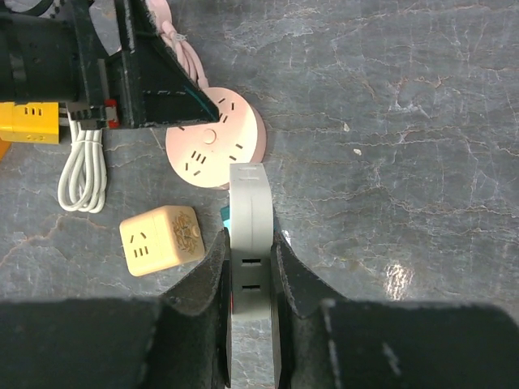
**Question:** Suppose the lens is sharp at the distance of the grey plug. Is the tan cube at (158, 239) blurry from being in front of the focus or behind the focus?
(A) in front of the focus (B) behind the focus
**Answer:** B

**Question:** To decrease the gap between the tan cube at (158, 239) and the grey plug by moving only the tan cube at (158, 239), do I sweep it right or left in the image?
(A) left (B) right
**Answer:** B

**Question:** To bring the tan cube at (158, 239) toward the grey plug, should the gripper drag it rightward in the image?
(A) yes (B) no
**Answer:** A

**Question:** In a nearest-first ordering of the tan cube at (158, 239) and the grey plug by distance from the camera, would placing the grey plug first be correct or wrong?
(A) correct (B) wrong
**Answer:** A

